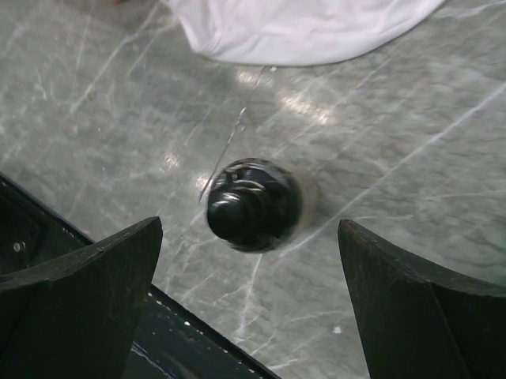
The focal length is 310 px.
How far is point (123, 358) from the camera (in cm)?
11.3
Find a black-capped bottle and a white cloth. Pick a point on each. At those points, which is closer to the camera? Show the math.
Black-capped bottle: at (261, 201), depth ≈ 16.2 cm
White cloth: at (250, 31), depth ≈ 28.2 cm
Comparison: 16.2 < 28.2
Closer: black-capped bottle
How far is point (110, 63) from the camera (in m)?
0.342
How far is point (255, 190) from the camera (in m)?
0.165
